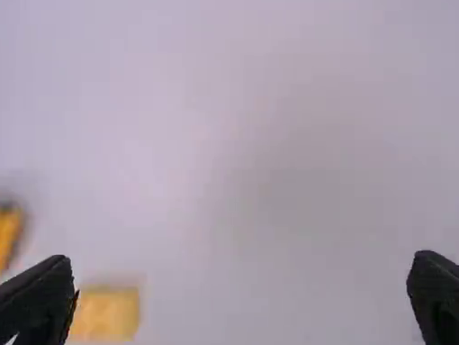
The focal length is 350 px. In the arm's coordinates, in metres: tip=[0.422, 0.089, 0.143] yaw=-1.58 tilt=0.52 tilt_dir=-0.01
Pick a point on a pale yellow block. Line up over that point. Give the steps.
Pale yellow block: at (106, 317)
Where the gripper would land: (243, 203)
Error right in the picture ≈ -0.107 m
Error up in the picture ≈ -0.087 m
Picture right, in the arm's axes = (cos(yaw), sin(yaw)) = (cos(-1.58), sin(-1.58)) = (-0.009, -1.000)
Picture up, in the arm's axes = (-sin(yaw), cos(yaw)) = (1.000, -0.009)
Move = error right × picture right + error up × picture up = -0.107 × (-0.009, -1.000) + (-0.087) × (1.000, -0.009) = (-0.086, 0.108) m
New position = tip + move = (0.422, 0.089) + (-0.086, 0.108) = (0.336, 0.197) m
Length of the move = √((-0.086)² + 0.108²) = 0.138 m
Lined up before moving (within 0.02 m)? 0.138 ≥ 0.02, so no
